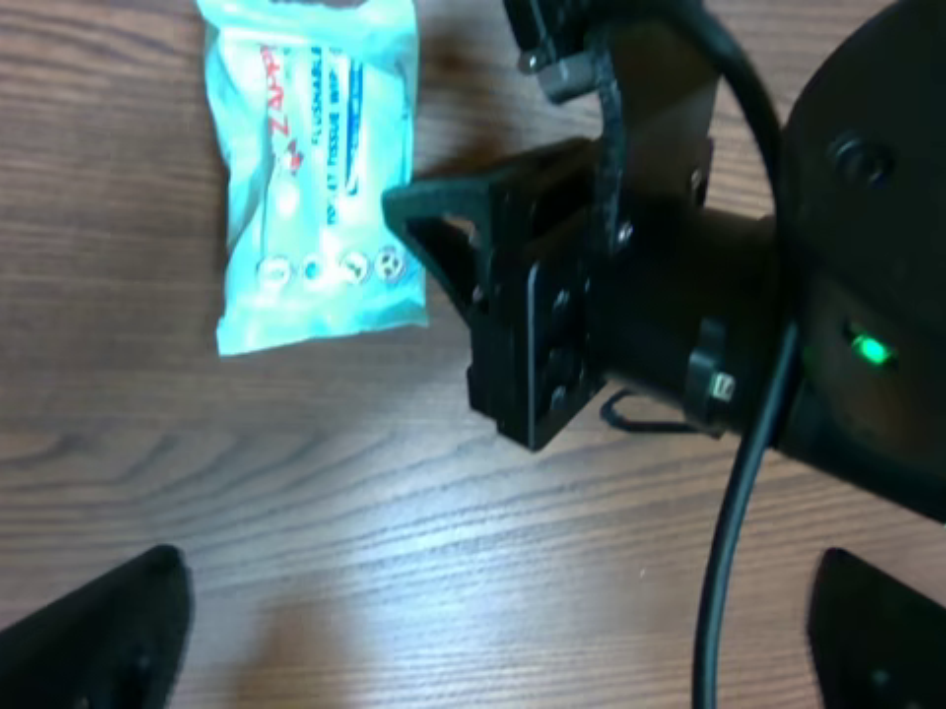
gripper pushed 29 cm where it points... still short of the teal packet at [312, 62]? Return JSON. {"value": false}
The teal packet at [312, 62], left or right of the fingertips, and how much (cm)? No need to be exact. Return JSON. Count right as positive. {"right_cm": -6}
